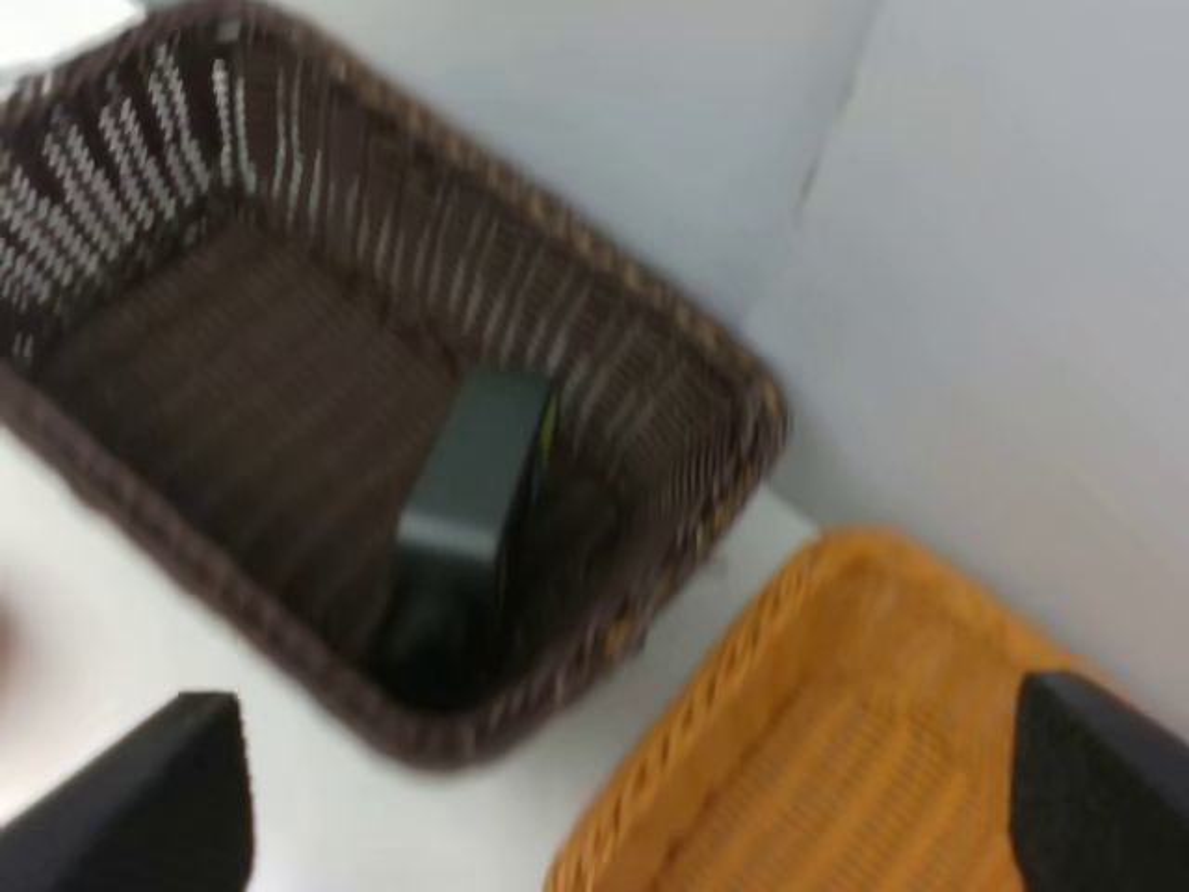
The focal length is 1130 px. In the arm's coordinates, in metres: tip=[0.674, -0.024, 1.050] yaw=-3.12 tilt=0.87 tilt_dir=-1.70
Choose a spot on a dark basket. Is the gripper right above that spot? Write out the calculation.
Dark basket: at (560, 279)
Spot straight below the gripper: below the picture
Error right in the picture ≈ 0.037 m
Error up in the picture ≈ 0.235 m
Picture right, in the arm's axes = (cos(yaw), sin(yaw)) = (cos(-3.12), sin(-3.12)) = (-1.000, -0.022)
Picture up, in the arm's axes = (-sin(yaw), cos(yaw)) = (0.022, -1.000)
Move = error right * picture right + error up * picture up = 0.037 * (-1.000, -0.022) + 0.235 * (0.022, -1.000) = (-0.032, -0.236) m
New position = tip + move = (0.674, -0.024) + (-0.032, -0.236) = (0.642, -0.260) m
Distance to move = sqrt((-0.032)^2 + (-0.236)^2) = 0.238 m
Lined up (within 0.02 m)? 0.238 >= 0.02, so no
